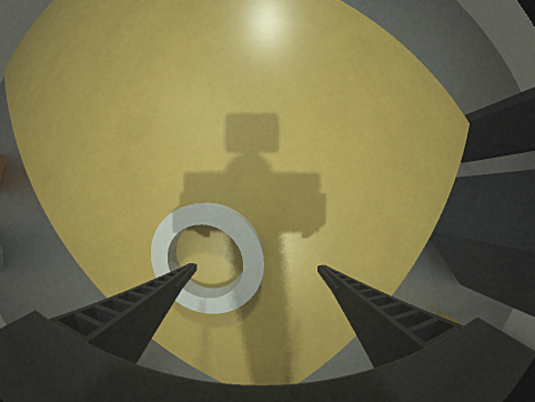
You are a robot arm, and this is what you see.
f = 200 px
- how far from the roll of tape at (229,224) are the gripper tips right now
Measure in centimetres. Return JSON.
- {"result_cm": 5.2}
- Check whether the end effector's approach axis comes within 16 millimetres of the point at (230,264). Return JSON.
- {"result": false}
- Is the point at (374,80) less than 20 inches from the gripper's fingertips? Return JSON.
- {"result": true}
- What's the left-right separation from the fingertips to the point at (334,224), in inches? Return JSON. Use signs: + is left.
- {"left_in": -3.2}
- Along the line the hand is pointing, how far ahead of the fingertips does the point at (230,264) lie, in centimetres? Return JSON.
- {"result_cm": 5.8}
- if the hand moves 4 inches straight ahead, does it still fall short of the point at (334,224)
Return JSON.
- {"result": false}
